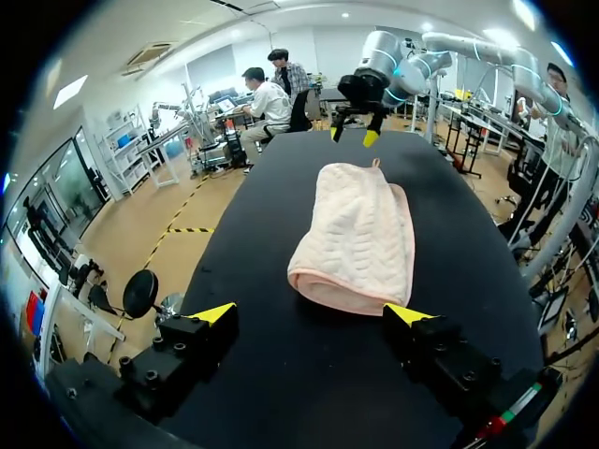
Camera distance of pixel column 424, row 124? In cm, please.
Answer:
296 cm
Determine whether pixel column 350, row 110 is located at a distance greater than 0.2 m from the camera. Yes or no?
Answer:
yes
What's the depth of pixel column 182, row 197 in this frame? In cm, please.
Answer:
214 cm
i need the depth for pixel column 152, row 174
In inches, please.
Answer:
93 in
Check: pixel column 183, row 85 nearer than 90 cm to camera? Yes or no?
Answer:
no
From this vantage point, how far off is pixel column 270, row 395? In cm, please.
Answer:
19 cm
